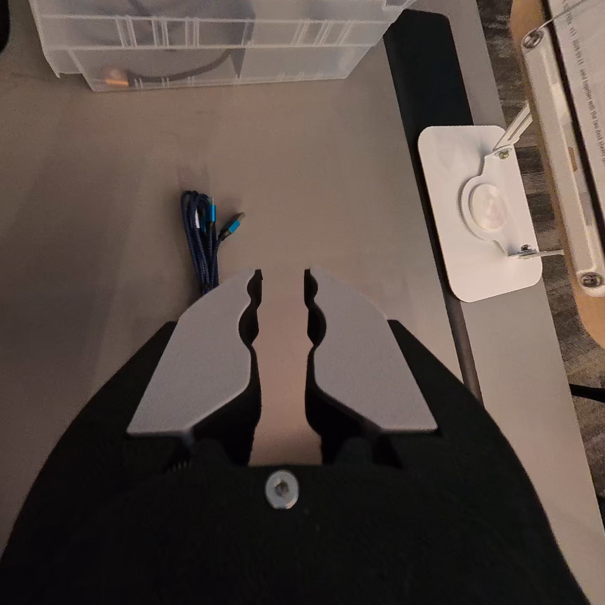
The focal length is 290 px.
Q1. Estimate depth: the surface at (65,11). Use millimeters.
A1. 162 mm

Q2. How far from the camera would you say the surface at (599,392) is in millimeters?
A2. 733 mm

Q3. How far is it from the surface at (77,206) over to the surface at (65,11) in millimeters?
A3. 127 mm

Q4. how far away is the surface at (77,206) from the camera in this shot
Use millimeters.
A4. 229 mm

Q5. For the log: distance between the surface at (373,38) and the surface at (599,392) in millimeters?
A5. 907 mm

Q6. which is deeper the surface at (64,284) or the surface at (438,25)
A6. the surface at (438,25)

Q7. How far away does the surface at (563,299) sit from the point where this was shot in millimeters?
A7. 1553 mm

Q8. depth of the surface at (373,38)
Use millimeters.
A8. 270 mm

